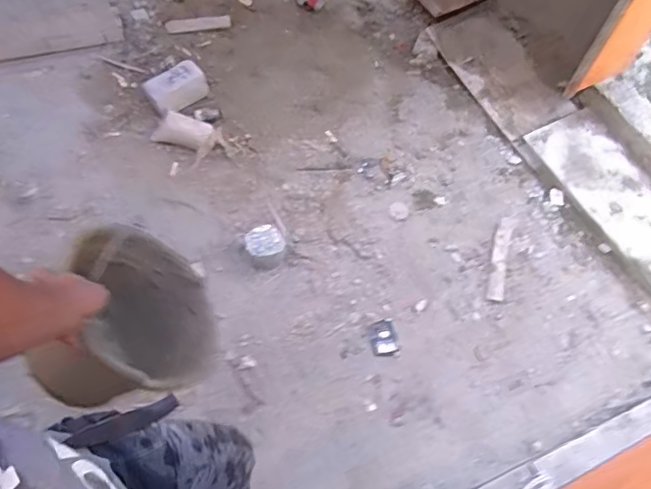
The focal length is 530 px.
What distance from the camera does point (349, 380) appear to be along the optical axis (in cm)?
148.1

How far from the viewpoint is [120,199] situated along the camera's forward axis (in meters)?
1.734

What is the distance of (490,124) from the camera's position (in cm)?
193.3

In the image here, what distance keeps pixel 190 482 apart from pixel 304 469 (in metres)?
0.735

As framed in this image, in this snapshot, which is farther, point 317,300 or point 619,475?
point 317,300

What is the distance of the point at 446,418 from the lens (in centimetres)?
143.1

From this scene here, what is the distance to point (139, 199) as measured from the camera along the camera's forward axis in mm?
1733

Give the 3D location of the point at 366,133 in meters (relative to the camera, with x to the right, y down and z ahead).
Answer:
(0.146, -0.395, 1.885)

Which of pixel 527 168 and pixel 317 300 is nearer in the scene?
pixel 317 300

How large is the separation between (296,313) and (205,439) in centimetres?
80.9

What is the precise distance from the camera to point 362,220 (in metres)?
1.726

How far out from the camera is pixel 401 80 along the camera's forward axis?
2.017 metres

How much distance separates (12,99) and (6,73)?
0.445 ft

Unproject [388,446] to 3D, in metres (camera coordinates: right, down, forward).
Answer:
(0.168, 0.536, 1.401)

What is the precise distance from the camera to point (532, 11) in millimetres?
2037

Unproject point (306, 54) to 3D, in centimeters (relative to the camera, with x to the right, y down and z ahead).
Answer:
(-7.5, -74.0, 205.2)

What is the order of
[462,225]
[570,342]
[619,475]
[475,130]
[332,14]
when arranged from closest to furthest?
[619,475], [570,342], [462,225], [475,130], [332,14]

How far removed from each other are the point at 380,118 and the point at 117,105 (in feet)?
3.120

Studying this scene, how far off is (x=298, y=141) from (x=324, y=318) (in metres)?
0.664

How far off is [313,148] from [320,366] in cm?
76.9

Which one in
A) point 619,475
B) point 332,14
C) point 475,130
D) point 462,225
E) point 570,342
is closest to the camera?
point 619,475

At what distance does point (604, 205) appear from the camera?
5.786 ft

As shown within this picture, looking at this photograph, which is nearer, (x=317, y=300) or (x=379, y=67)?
(x=317, y=300)
